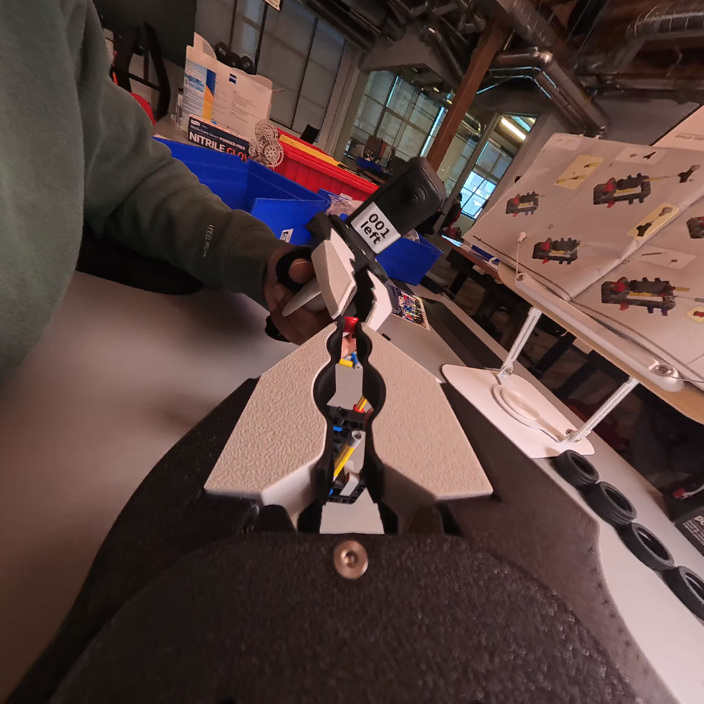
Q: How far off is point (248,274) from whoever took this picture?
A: 30.7 cm.
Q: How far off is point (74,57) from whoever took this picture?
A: 22.5 cm.
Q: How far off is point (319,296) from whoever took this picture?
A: 23.4 cm.
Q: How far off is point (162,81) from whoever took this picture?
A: 270.7 cm.
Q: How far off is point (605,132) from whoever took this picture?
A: 402.5 cm.
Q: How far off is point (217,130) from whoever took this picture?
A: 87.4 cm.
